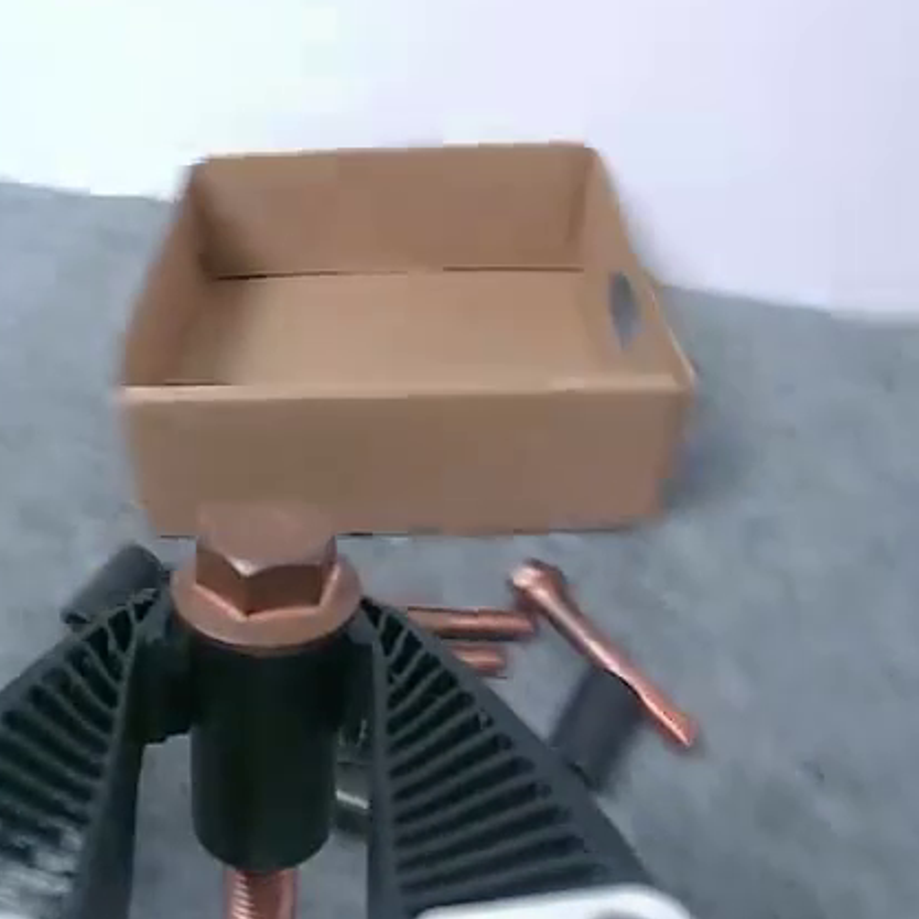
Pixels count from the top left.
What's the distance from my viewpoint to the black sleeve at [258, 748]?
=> I'd say 121 millimeters.
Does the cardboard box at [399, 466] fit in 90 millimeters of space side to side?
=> no
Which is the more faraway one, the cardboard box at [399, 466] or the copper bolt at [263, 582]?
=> I think the cardboard box.
